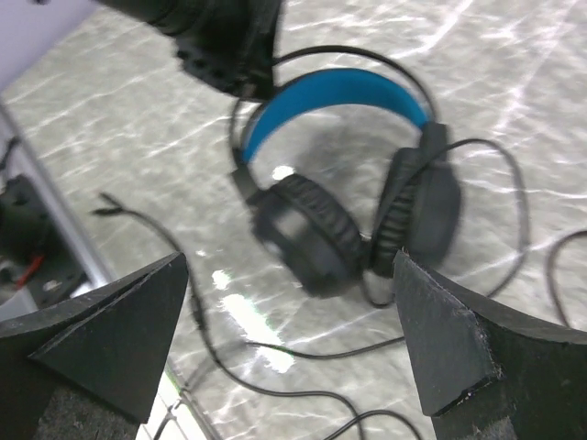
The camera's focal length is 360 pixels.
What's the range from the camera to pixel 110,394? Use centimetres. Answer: 9.1
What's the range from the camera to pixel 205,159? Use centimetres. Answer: 43.7
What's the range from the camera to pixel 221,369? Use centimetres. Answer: 35.2
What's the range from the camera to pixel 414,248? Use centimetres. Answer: 24.3
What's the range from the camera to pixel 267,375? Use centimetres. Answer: 34.2
